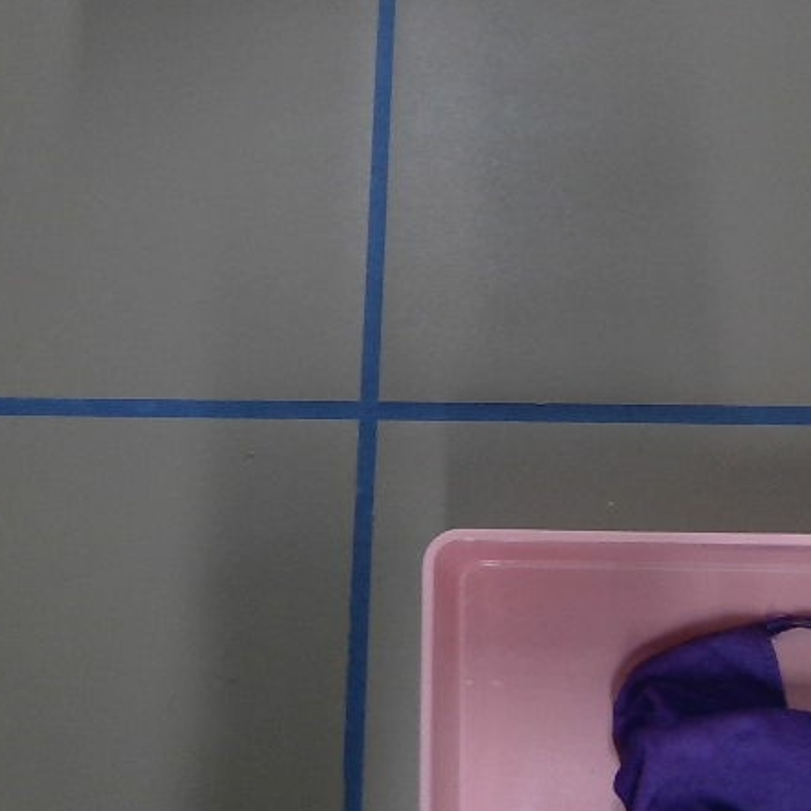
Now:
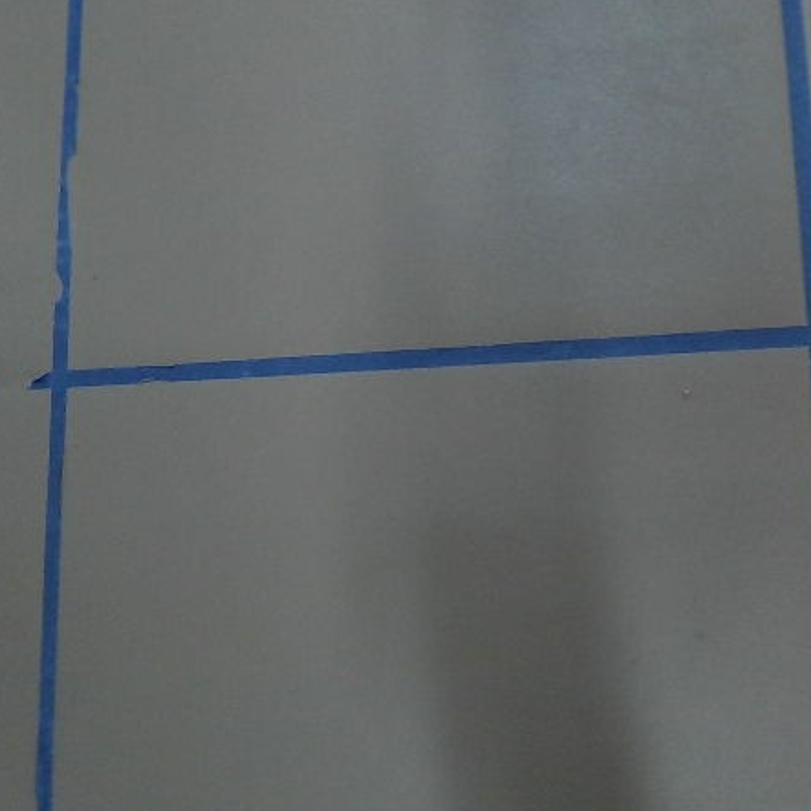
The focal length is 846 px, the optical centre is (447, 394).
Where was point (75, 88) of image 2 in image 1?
out of view
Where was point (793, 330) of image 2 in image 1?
[348, 404]
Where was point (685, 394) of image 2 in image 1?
[250, 455]
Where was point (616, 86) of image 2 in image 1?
[229, 179]
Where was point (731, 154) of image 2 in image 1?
[317, 248]
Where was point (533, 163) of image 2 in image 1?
[149, 238]
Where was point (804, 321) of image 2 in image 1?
[358, 397]
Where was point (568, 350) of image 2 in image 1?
[155, 408]
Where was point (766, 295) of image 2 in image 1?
[329, 372]
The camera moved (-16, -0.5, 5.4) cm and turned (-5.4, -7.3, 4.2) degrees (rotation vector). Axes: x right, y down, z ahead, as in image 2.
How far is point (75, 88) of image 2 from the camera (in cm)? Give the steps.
In image 1: out of view, so can't triangulate
Depth ≈ 49.8 cm
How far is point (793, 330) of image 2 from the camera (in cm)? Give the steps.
In image 1: (348, 404)
Lens distortion: small
Corrected for the turn = (348, 404) rotated by (5.4, 7.3, -4.2) degrees = (454, 328)
Disparity in x = 454 - 793 = -339 px
Pixels from centre = 454 - 447 = 7 px
Depth = (focal length * move right - pixels from centre * move ahead) / disparity = (846 * (-16) - 7 * 5.4) / (-339) = (-13536 - 37.8) / (-339) = -13573.8 / (-339) = 40.0 cm
